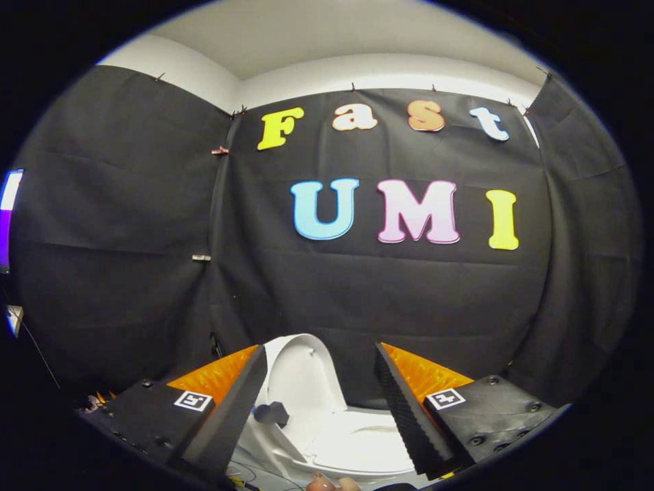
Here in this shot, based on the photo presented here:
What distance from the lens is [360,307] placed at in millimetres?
903

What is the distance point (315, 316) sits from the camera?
95.8 cm

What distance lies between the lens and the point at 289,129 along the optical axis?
1172mm

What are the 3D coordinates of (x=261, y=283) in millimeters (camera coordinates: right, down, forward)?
(-326, 215, 1070)

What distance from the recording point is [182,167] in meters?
0.982

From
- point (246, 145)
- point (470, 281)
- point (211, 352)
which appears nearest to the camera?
point (470, 281)

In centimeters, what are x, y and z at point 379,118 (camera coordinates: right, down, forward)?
(28.6, -80.0, 101.3)

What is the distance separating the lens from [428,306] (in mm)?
817

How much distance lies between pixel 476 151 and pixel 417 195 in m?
0.455

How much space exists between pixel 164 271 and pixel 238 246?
16.94 inches

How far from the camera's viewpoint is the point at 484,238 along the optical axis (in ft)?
2.569

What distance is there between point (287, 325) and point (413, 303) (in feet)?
1.954

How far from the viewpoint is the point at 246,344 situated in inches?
43.03

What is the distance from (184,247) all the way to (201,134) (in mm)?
841

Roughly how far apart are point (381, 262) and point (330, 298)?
0.286m

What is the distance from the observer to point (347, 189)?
1001 millimetres

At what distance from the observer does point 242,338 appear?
43.11 inches

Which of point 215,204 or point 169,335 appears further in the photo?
point 215,204

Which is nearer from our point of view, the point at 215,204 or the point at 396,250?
the point at 396,250

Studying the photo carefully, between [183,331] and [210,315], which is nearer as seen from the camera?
[183,331]

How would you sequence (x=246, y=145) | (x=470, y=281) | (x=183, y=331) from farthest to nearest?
(x=246, y=145)
(x=183, y=331)
(x=470, y=281)

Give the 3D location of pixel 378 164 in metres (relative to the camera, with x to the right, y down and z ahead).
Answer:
(0.244, -0.444, 0.978)

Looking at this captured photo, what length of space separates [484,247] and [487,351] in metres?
0.553
